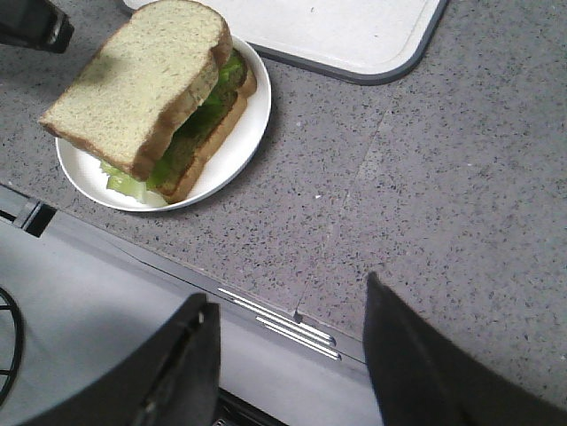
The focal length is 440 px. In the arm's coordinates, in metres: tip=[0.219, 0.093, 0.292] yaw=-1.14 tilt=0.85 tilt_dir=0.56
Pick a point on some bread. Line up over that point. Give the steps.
Bread: pixel (154, 71)
Where the gripper would land: (335, 384)
Gap right in the picture ≈ -0.109 m
Gap up in the picture ≈ 0.205 m
Picture right, in the arm's axes = (cos(yaw), sin(yaw)) = (cos(-1.14), sin(-1.14)) = (0.418, -0.909)
Picture up, in the arm's axes = (-sin(yaw), cos(yaw)) = (0.909, 0.418)
Move = gap right × picture right + gap up × picture up = -0.109 × (0.418, -0.909) + 0.205 × (0.909, 0.418) = (0.141, 0.185) m
New position = tip + move = (0.219, 0.093) + (0.141, 0.185) = (0.360, 0.278) m
Distance to move = √(0.141² + 0.185²) = 0.233 m
Lined up before the move (within 0.02 m)? 0.233 ≥ 0.02, so no
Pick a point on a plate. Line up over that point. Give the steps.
Plate: pixel (81, 168)
Where the gripper would land: (335, 384)
Gap right in the picture ≈ -0.193 m
Gap up in the picture ≈ 0.169 m
Picture right, in the arm's axes = (cos(yaw), sin(yaw)) = (cos(-1.14), sin(-1.14)) = (0.418, -0.909)
Picture up, in the arm's axes = (-sin(yaw), cos(yaw)) = (0.909, 0.418)
Move = gap right × picture right + gap up × picture up = -0.193 × (0.418, -0.909) + 0.169 × (0.909, 0.418) = (0.073, 0.246) m
New position = tip + move = (0.219, 0.093) + (0.073, 0.246) = (0.292, 0.339) m
Distance to move = √(0.073² + 0.246²) = 0.257 m
Lined up before the move (within 0.02 m)? 0.257 ≥ 0.02, so no
